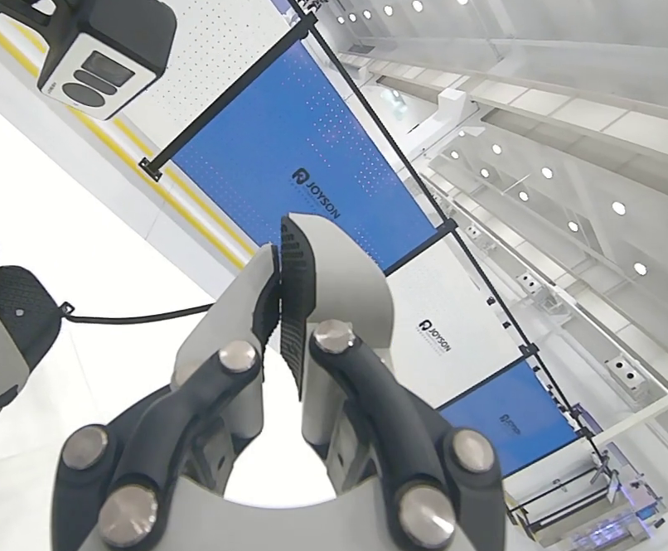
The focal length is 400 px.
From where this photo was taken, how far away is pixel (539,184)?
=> Depth: 18.4ft.
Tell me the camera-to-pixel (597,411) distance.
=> 15.5ft, roughly.
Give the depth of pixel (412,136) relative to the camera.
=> Somewhere near 19.0ft.
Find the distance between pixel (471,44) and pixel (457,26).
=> I'd say 1.1ft.
